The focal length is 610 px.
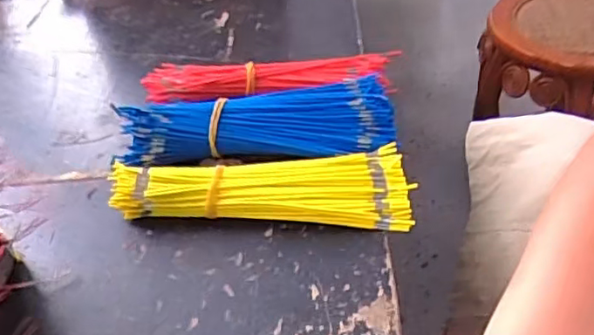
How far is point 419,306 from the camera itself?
106.7 cm

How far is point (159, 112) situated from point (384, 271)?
25.0 centimetres

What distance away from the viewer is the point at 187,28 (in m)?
0.76

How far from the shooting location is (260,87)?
61.0 centimetres

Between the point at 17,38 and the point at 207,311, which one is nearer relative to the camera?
the point at 207,311

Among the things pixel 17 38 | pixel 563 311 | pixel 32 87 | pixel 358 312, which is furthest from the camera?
pixel 17 38

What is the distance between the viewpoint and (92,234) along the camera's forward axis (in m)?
0.51

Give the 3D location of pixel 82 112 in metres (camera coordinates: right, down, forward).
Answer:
(-0.221, -0.056, 0.637)

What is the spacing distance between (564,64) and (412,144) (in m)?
0.48

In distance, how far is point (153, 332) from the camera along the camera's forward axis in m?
0.42

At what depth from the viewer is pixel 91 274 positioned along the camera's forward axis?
1.557ft

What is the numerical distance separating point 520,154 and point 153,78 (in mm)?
367

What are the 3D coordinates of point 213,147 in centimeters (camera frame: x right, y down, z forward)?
(-7.3, -1.7, 53.9)

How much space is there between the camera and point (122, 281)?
0.46 meters

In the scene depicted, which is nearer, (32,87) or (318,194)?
(318,194)

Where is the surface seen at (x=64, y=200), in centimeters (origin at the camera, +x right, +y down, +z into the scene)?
(-20.2, 2.8, 53.8)

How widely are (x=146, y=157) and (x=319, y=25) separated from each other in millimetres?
287

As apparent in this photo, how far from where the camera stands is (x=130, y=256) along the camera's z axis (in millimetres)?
482

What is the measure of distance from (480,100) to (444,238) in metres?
0.30

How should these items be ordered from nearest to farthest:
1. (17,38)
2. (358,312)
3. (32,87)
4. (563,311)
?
(563,311)
(358,312)
(32,87)
(17,38)

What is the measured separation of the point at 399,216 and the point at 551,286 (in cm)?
16.3

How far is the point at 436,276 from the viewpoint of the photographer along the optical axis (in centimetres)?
112.9

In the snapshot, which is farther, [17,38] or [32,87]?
[17,38]
